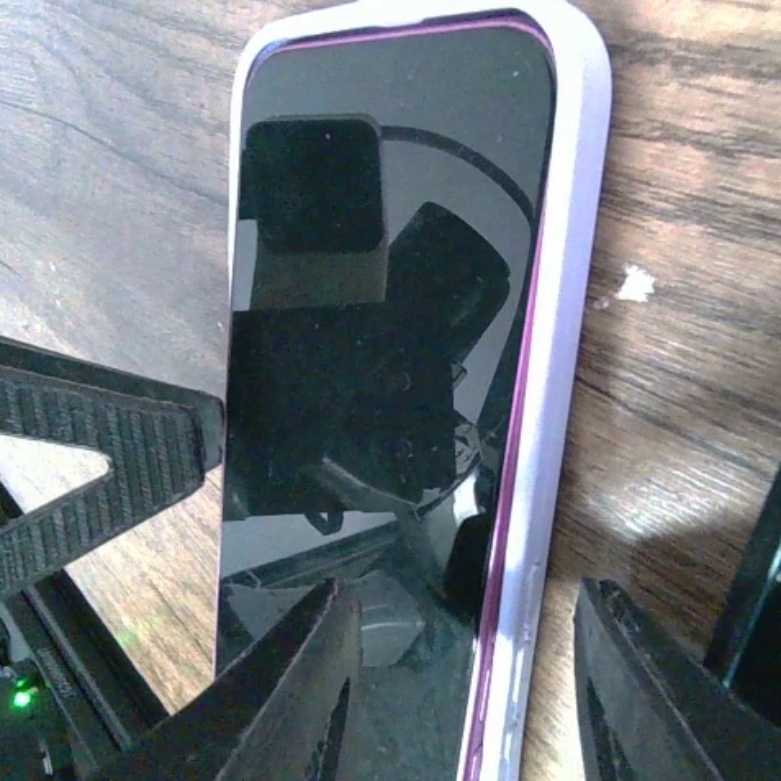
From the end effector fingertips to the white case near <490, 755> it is 31 millimeters.
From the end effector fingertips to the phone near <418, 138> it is 73 millimeters.
